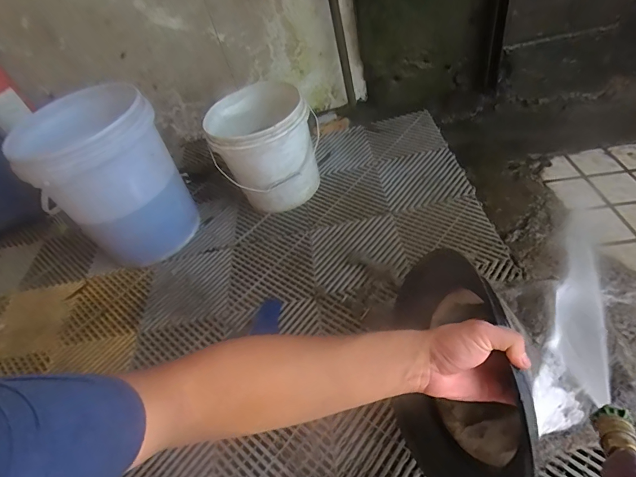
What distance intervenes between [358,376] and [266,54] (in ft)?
3.674

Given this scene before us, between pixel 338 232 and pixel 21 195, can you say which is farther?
pixel 21 195

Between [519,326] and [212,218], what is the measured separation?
832 millimetres

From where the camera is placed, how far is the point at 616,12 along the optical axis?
1169mm

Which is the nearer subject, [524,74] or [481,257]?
[481,257]

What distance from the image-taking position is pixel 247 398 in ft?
1.122

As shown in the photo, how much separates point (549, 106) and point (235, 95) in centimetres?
96.5

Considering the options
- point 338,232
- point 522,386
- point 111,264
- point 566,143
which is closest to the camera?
point 522,386

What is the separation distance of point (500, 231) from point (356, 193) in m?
0.360

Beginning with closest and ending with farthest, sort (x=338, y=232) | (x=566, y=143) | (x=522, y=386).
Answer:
(x=522, y=386) → (x=338, y=232) → (x=566, y=143)

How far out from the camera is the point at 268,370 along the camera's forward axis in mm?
350

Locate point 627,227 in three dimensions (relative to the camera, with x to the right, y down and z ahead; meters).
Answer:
(0.689, -0.024, 0.882)

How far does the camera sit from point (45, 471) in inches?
8.48

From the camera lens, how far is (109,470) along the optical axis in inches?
9.77

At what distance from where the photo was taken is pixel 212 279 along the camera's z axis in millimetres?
924

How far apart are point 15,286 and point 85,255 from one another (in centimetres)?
23.2

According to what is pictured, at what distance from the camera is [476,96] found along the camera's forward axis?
4.135 feet

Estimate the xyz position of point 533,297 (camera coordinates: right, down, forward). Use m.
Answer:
(0.268, 0.073, 0.491)

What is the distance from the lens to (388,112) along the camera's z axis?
129.8 centimetres

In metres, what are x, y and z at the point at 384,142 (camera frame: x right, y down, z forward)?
(0.194, -0.279, 1.147)

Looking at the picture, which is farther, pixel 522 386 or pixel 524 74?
pixel 524 74

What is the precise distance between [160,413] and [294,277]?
584 mm

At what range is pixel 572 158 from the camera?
107.5cm
